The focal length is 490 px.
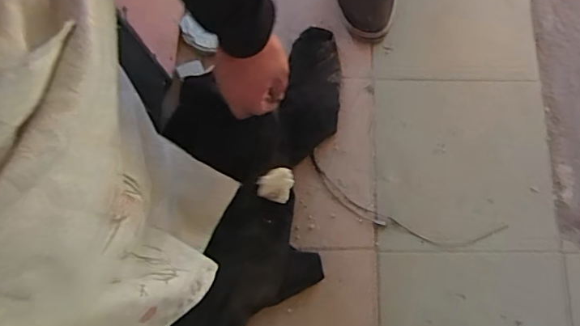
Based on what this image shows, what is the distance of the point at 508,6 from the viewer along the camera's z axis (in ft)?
2.839

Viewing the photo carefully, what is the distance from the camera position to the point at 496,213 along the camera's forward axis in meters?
0.777

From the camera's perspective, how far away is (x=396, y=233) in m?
0.788

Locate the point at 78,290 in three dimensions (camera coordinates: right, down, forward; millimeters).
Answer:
(-158, 97, 396)

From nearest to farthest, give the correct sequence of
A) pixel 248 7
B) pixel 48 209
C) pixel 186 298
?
pixel 48 209, pixel 248 7, pixel 186 298

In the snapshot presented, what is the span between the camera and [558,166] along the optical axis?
791 millimetres

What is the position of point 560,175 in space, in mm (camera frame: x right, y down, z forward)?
(464, 22, 788)

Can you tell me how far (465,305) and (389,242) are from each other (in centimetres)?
15.4

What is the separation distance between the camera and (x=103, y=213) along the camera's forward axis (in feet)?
1.378

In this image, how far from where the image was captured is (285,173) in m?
0.789

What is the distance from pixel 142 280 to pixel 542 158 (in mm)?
650

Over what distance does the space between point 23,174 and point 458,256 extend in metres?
0.654

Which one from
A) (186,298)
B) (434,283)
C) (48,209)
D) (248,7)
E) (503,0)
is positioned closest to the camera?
(48,209)

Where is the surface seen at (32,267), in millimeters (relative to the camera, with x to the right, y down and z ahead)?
(-164, 68, 340)

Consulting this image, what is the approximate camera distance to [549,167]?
79.1cm

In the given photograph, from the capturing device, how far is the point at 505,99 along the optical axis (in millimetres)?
816

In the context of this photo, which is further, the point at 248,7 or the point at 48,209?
the point at 248,7

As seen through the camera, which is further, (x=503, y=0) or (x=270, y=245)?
(x=503, y=0)

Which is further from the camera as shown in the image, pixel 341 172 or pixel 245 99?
pixel 341 172

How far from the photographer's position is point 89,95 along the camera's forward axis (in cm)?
32.8

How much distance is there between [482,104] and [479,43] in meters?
0.122

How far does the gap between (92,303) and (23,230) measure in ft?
0.419

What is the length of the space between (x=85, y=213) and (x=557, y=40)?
32.85 inches
